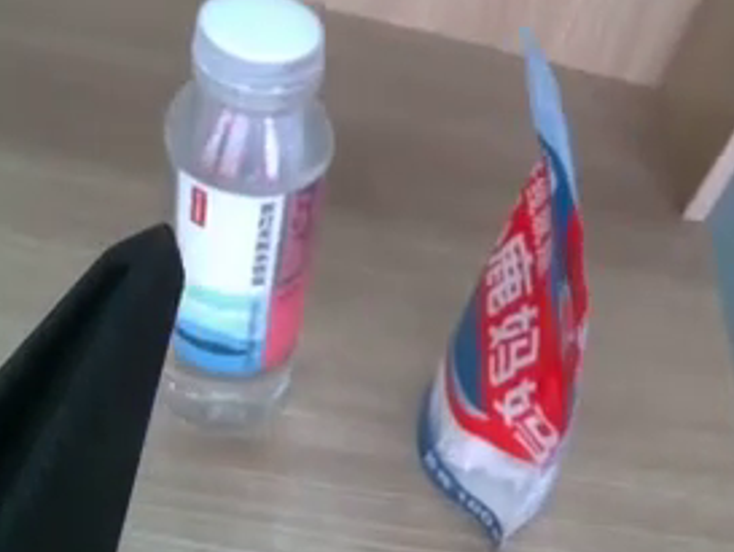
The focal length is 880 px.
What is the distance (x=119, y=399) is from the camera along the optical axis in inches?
3.92

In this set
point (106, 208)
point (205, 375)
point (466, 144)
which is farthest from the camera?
point (466, 144)

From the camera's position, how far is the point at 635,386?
45.7 centimetres

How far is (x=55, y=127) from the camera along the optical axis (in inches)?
19.87

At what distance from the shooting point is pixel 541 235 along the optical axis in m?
0.336

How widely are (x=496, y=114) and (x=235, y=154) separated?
338 millimetres

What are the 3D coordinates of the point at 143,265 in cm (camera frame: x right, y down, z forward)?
(-2.7, -0.1, 11.0)

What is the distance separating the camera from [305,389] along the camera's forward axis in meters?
0.420

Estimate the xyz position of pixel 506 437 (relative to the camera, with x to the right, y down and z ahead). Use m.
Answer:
(0.052, 0.060, 0.327)

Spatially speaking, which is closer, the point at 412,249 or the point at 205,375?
the point at 205,375

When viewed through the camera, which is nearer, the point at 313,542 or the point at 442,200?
the point at 313,542

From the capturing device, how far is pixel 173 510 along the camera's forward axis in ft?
1.216

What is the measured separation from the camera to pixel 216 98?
0.272m

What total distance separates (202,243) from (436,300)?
7.45 inches

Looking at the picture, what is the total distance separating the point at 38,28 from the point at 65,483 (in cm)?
53.1

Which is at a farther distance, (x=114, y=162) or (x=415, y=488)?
(x=114, y=162)

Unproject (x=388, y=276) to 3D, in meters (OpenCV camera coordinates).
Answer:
(0.012, 0.000, 0.475)

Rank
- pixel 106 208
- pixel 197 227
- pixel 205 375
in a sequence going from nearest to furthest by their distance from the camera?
pixel 197 227
pixel 205 375
pixel 106 208

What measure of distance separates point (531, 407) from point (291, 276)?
0.100 metres

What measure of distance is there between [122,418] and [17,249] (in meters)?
0.374

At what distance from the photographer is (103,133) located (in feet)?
1.673

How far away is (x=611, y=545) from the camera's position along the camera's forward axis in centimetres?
39.3

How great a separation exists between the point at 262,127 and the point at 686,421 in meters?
0.287
